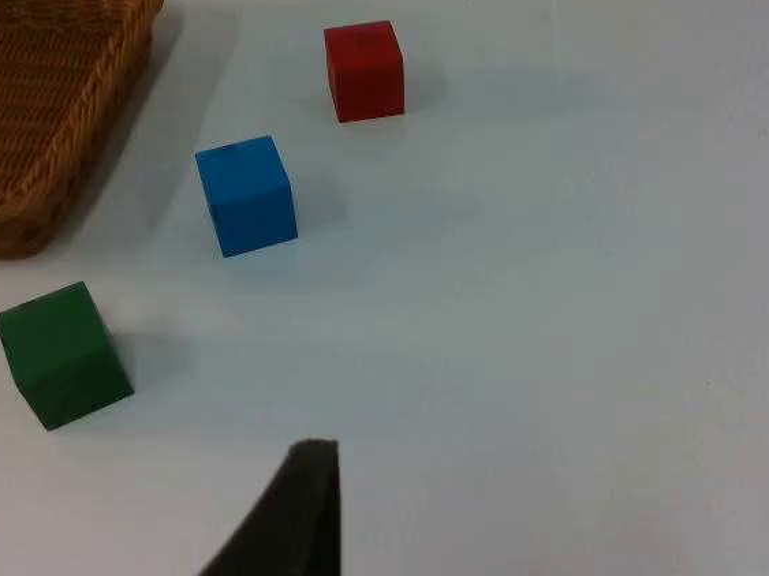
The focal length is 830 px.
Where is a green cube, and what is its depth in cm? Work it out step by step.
Location: (63, 355)
Edge pixels: (35, 297), (86, 413)
Apparent span = √((86 − 35)² + (413 − 297)²) = 127 px
Real span ≈ 6.8 cm
Depth = focal length × real span ÷ apparent span = 830 × 6.8 ÷ 127 = 44.4 cm
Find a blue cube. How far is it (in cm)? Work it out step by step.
Location: (246, 194)
Edge pixels: (235, 143), (263, 247)
Apparent span = √((263 − 235)² + (247 − 143)²) = 108 px
Real span ≈ 6.8 cm
Depth = focal length × real span ÷ apparent span = 830 × 6.8 ÷ 108 = 52.3 cm
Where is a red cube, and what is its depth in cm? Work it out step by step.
Location: (365, 73)
Edge pixels: (359, 23), (372, 119)
Apparent span = √((372 − 359)² + (119 − 23)²) = 97 px
Real span ≈ 6.8 cm
Depth = focal length × real span ÷ apparent span = 830 × 6.8 ÷ 97 = 58.2 cm
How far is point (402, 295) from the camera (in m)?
0.50
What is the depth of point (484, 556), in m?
0.40
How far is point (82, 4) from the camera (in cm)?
67.0
